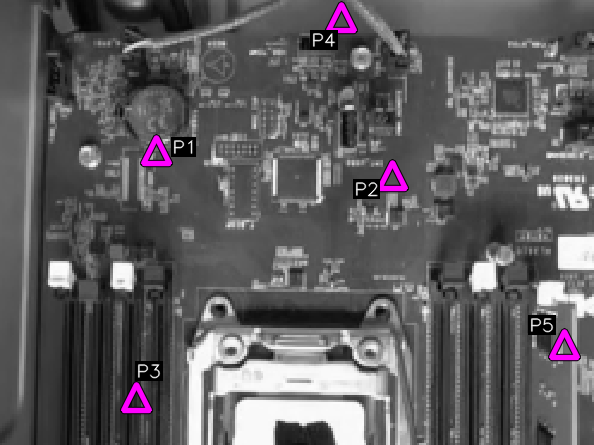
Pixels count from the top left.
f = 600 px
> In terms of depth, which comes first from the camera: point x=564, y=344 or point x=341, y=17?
point x=564, y=344
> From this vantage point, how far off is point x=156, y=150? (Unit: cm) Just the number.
21
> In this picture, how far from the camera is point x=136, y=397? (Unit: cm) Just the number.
20
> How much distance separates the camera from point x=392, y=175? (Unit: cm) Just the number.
21
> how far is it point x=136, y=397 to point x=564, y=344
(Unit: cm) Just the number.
14
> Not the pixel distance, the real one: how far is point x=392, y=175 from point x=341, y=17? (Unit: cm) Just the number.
6
